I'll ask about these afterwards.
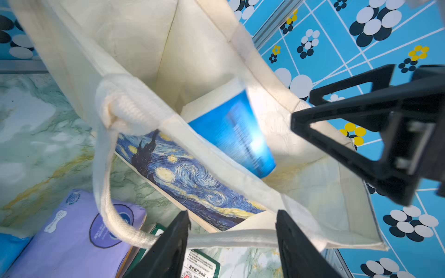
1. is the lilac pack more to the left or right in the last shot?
left
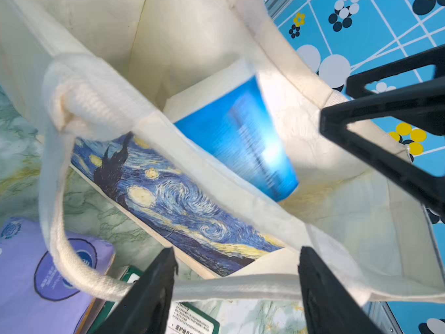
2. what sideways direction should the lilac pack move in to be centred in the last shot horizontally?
right
